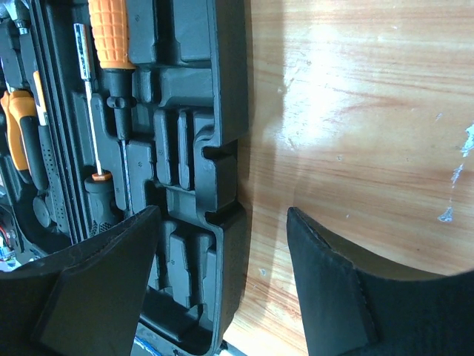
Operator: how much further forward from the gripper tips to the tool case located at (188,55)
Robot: 4.9 cm
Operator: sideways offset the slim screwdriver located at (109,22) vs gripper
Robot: left: 6.1 cm
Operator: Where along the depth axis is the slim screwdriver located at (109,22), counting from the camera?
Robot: 15.3 cm
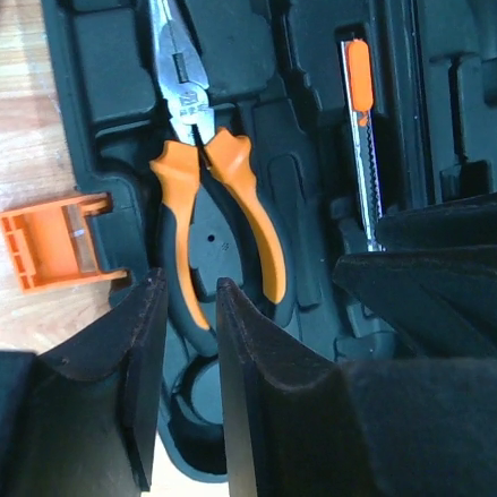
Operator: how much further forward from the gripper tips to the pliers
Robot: 7.2 cm
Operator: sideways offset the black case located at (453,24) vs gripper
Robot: right: 12.6 cm
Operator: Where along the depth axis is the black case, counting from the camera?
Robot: 21.5 cm
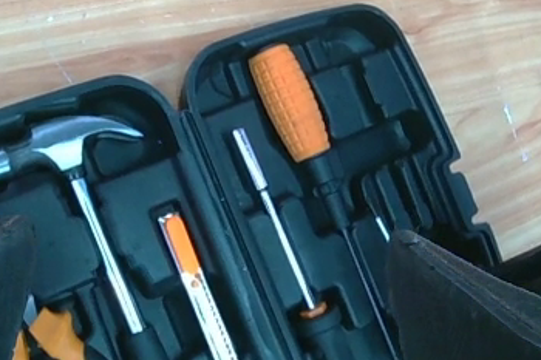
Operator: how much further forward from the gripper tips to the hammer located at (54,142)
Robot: 10.1 cm
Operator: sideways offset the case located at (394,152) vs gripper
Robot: right: 10.7 cm
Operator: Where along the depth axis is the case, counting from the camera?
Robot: 36.1 cm
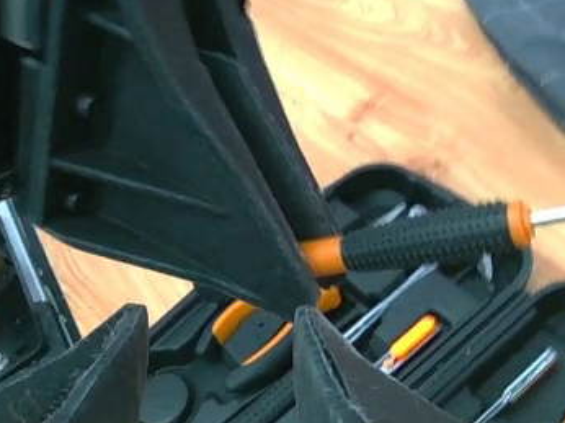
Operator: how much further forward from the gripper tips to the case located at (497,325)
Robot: 9.6 cm
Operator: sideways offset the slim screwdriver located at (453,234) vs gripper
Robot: right: 5.4 cm
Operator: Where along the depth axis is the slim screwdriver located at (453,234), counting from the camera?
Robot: 14.7 cm
